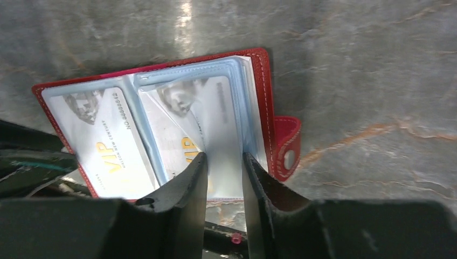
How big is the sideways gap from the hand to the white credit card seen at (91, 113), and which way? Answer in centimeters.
8.9 cm left or so.
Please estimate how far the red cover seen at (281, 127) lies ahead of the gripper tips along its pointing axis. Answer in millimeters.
8 mm or so.
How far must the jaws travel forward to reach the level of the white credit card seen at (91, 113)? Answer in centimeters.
Approx. 2.4 cm.
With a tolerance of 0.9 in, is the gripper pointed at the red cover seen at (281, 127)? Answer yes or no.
No
